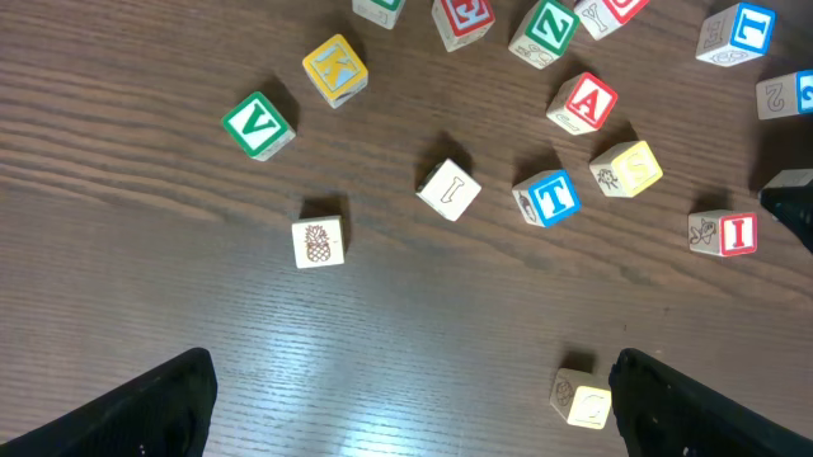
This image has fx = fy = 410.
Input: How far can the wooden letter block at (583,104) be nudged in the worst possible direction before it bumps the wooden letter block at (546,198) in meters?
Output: 0.031 m
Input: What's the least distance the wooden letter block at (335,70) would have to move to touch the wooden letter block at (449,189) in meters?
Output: 0.068 m
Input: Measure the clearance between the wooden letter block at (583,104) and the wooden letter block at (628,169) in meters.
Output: 0.019 m
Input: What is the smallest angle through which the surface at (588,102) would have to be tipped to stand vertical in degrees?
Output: 90°
